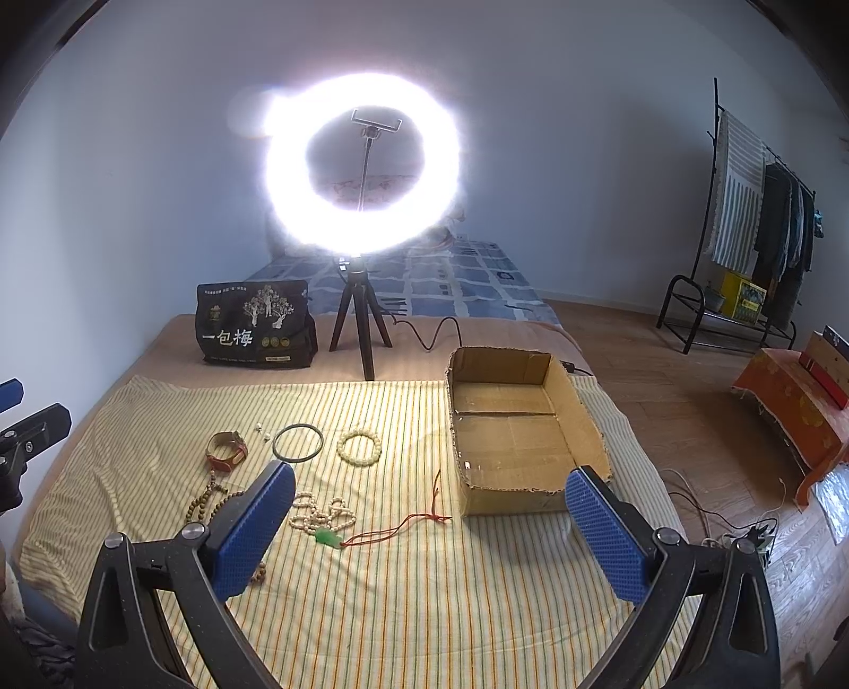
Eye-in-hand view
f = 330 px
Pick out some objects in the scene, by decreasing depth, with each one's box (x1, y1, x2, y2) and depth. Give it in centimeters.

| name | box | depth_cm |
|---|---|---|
| black printed bag | [195, 280, 318, 368] | 51.4 |
| cardboard box | [447, 347, 611, 515] | 44.3 |
| red wristwatch | [205, 431, 248, 473] | 38.2 |
| ring light | [266, 74, 459, 255] | 32.1 |
| pearl necklace | [289, 492, 356, 535] | 31.5 |

